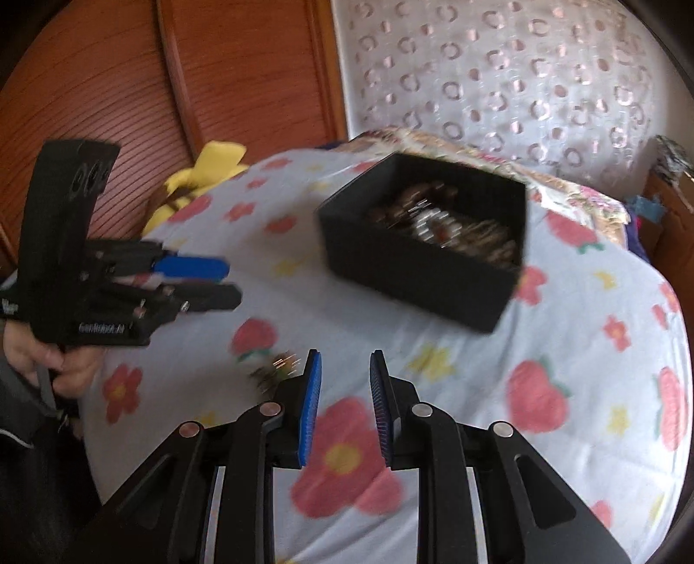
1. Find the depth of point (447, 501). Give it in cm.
Around 4.4cm.
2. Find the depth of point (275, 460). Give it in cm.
Around 6.1cm.
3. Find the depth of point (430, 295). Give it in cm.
Around 15.5cm.
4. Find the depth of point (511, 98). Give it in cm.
Around 115.5cm.
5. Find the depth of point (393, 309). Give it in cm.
Around 17.4cm.
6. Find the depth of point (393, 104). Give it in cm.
Around 168.0cm.
